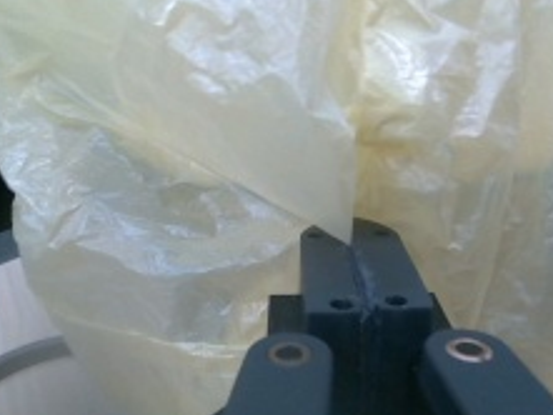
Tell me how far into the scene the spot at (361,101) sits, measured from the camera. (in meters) 0.116 meters.
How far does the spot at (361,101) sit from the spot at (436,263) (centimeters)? Roughly 4.1 centimeters.
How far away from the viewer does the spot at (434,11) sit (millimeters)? I'd say 127 millimeters.
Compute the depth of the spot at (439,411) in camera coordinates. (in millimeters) That's 65 millimeters.
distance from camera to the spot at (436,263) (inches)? Close to 4.9 inches.
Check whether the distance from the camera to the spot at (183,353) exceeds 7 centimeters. yep
